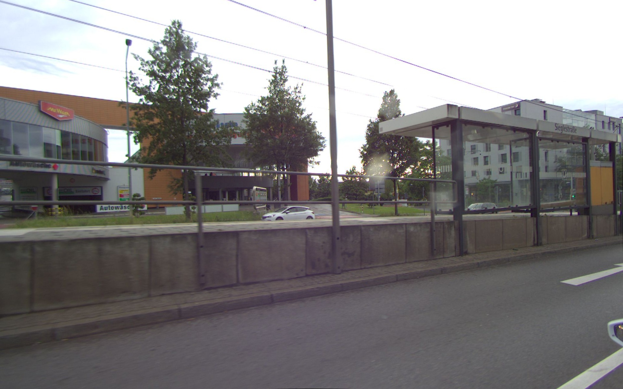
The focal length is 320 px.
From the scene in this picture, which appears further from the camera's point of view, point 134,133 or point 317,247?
point 134,133

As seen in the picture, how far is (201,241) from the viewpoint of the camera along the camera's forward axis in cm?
461

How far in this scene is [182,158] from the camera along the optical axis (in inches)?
950

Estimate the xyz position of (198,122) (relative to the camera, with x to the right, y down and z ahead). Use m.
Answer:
(-9.70, -5.99, 26.83)

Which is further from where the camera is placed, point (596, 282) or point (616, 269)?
point (616, 269)

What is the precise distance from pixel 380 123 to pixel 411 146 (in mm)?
27690

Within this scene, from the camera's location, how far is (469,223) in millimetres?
7854

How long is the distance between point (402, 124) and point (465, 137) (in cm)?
409

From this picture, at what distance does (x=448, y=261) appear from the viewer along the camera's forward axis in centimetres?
660

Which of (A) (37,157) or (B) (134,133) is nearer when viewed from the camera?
(A) (37,157)

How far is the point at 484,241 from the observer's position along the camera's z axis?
27.0 feet

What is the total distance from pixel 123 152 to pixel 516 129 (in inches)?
942

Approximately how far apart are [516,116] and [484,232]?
3.33 m

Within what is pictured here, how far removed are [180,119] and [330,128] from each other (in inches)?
778

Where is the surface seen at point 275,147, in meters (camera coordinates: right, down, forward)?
(-3.14, -3.89, 26.53)

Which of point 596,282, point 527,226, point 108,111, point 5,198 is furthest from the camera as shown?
point 108,111

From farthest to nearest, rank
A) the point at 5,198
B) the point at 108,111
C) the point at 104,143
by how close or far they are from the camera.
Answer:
the point at 108,111, the point at 104,143, the point at 5,198

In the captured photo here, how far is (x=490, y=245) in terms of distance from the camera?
27.4 feet

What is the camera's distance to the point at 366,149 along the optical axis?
35.1 m

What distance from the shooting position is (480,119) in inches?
318

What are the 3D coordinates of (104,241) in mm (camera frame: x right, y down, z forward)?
(-2616, 543, 3997)

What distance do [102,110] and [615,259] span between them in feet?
204

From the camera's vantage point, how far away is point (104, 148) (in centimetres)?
4765
